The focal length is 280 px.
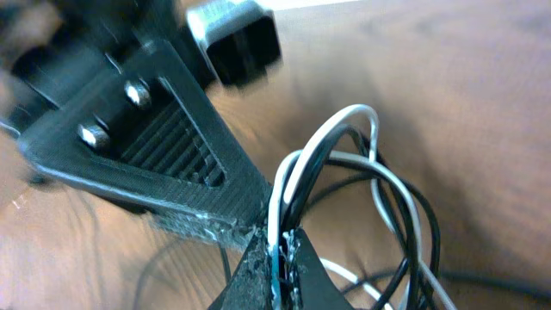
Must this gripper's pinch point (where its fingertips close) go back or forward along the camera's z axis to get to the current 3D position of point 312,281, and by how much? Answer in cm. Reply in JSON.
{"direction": "back", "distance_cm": 3.2}

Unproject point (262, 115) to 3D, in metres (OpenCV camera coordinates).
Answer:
(-0.015, -0.054, 0.400)

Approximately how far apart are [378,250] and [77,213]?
0.489 metres

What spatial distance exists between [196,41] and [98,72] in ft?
0.170

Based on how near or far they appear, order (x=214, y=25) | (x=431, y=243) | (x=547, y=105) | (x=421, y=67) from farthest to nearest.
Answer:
(x=421, y=67)
(x=547, y=105)
(x=431, y=243)
(x=214, y=25)

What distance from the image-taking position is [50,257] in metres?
0.422

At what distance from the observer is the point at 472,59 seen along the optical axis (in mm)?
290

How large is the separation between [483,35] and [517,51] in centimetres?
4.6

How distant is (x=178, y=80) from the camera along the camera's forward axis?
0.102 m

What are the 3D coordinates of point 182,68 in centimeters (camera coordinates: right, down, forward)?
(-3.4, -3.2, 10.4)

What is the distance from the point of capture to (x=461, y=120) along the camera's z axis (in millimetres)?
251

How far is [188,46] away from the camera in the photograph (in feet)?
0.460

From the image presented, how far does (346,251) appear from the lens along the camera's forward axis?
0.225 meters

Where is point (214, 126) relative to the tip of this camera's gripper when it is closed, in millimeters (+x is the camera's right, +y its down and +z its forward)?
(-20, -44, 0)

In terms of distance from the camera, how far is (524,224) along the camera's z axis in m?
0.182

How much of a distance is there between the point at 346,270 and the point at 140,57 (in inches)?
7.83

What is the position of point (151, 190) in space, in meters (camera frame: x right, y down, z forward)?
(-0.039, 0.012, 0.088)

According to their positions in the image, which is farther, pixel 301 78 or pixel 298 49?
pixel 298 49

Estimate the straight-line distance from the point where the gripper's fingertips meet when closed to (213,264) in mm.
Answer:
205

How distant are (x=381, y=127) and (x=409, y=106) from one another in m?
0.037

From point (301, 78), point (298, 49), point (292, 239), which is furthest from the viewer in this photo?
point (298, 49)

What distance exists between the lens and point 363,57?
1.245 feet

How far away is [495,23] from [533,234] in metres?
0.251

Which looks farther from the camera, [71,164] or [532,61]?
[532,61]

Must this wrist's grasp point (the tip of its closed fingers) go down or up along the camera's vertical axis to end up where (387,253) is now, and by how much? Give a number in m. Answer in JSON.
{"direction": "down", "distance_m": 0.040}

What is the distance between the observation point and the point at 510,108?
23.7 cm

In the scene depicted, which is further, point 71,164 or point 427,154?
point 427,154
